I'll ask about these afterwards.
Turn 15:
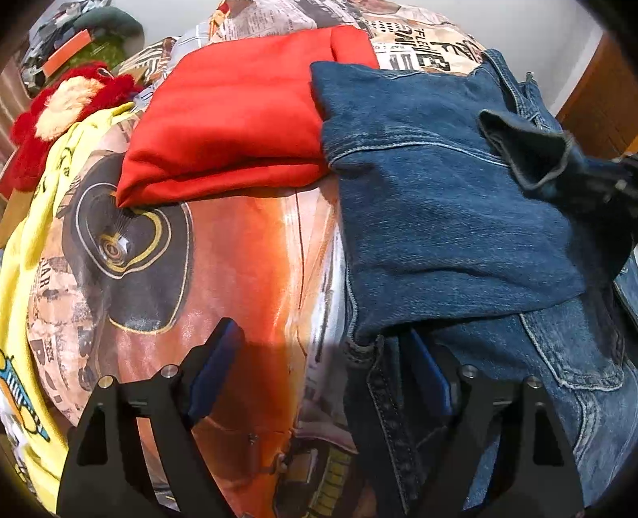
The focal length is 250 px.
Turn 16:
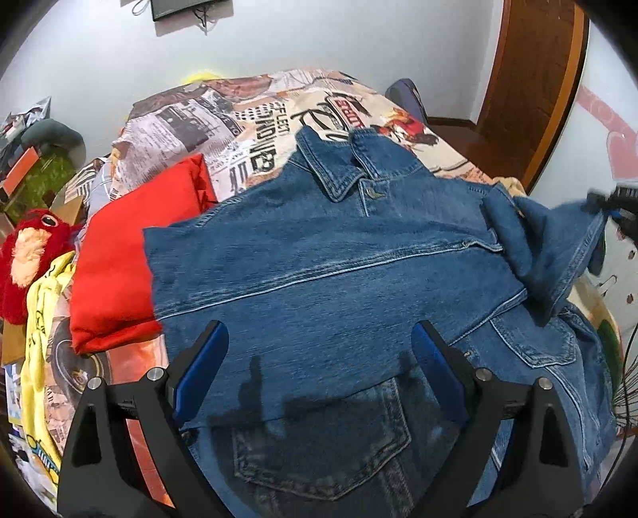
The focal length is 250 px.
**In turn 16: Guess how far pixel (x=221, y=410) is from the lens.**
0.134 metres

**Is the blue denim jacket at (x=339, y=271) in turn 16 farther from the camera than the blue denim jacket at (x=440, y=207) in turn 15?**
Yes

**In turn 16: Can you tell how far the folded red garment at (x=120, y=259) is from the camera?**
0.227 metres

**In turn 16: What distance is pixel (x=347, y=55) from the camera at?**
1.057 metres

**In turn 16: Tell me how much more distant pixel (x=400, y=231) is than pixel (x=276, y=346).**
0.082 metres

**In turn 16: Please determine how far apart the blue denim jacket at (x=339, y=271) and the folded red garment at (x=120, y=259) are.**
0.263 metres

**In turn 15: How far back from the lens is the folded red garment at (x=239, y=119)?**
0.139 metres

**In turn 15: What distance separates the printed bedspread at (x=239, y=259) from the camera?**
0.141 metres

